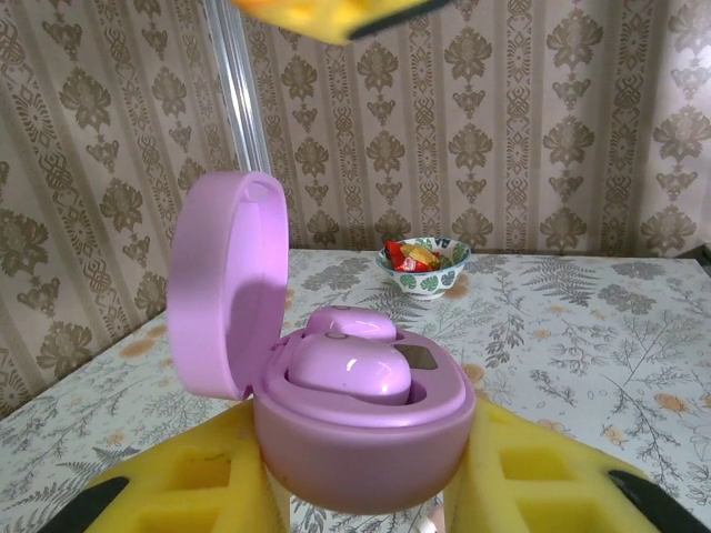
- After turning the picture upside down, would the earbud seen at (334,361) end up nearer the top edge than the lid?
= yes
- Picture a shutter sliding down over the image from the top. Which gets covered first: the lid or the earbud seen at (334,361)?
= the lid
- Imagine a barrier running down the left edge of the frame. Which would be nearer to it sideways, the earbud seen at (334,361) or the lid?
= the lid
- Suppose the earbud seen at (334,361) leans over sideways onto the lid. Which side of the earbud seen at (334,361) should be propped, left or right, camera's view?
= left
